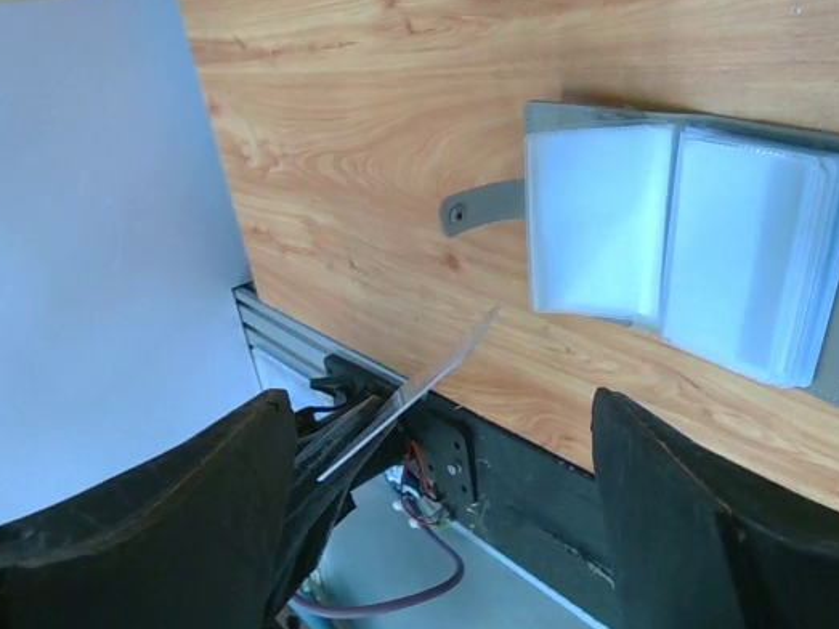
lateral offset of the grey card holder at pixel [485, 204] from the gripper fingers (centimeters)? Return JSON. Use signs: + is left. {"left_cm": -2.7}
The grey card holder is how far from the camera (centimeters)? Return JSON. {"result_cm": 34.4}
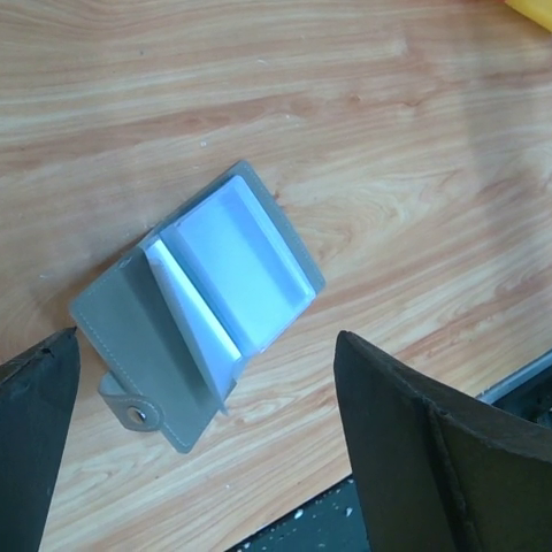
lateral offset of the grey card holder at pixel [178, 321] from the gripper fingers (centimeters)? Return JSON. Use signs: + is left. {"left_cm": 1.6}
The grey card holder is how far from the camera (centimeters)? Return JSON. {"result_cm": 27.6}
